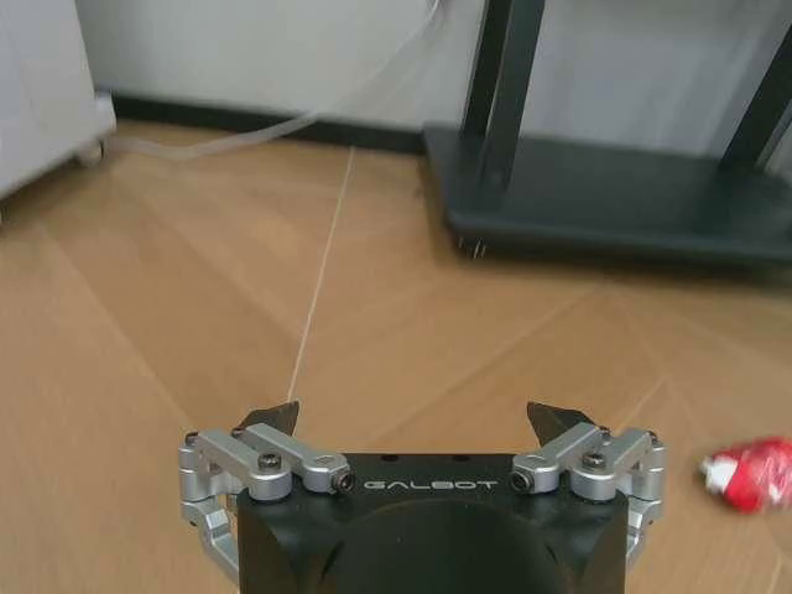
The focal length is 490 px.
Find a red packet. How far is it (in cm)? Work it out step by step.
Pixel: (753, 470)
Opposite edges: (743, 443), (755, 511)
Apparent span = √((755 - 743)² + (511 - 443)²) = 69 px
Actual span ≈ 5.9 cm
Depth = focal length · actual span / apparent span = 490 · 5.9 / 69 = 41.9 cm
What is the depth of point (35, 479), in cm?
35.4
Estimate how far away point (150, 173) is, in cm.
80.0
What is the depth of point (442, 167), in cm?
74.4
